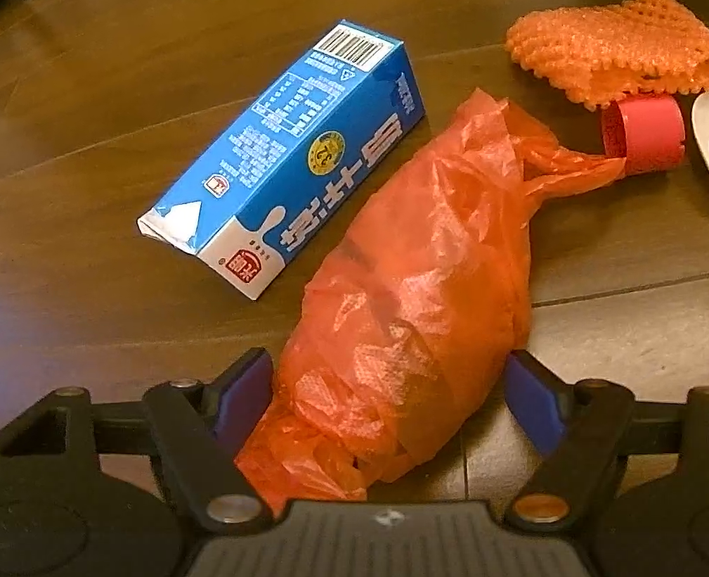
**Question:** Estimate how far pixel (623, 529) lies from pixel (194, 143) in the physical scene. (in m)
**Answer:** Around 0.288m.

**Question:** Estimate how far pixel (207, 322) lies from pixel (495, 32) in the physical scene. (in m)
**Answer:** Around 0.209m.

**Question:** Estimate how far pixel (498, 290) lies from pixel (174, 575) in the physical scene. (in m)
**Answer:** Around 0.121m.

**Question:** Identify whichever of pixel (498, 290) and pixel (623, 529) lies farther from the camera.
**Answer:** Pixel (498, 290).

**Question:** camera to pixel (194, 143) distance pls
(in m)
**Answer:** Around 0.289m.

